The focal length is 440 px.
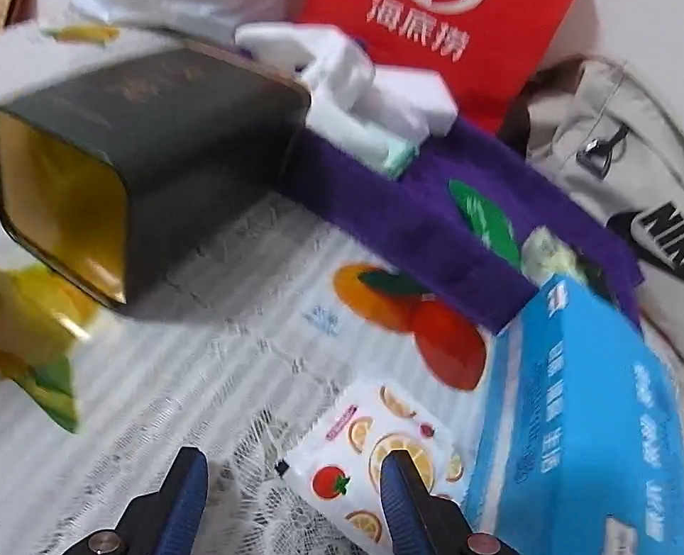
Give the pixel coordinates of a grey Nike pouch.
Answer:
(662, 207)

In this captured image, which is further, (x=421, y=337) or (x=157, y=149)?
(x=421, y=337)

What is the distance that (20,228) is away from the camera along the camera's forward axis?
139 mm

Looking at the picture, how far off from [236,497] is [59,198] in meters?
0.11

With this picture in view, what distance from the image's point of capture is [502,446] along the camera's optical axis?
0.14m

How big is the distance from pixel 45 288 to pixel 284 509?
117 millimetres

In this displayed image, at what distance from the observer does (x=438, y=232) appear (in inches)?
8.12

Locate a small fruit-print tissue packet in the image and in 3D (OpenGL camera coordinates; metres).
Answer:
(357, 476), at (0.006, -0.065, -0.133)

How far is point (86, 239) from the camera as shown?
4.93 inches

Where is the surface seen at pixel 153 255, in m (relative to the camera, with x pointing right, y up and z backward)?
(-0.063, 0.009, -0.139)

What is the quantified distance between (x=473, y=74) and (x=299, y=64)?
19.1cm

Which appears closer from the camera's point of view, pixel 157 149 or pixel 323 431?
pixel 157 149

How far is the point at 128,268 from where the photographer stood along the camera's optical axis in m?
0.13

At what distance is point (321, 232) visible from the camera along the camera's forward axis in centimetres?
22.0

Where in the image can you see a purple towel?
(428, 200)

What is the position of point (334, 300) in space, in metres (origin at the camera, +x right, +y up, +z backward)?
(-0.003, -0.010, -0.190)

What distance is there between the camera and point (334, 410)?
0.490 ft

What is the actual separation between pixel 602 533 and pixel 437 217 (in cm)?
15.2

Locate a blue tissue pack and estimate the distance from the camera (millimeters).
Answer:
(591,448), 108 millimeters

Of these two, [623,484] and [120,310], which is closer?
[623,484]

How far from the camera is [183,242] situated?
156 millimetres
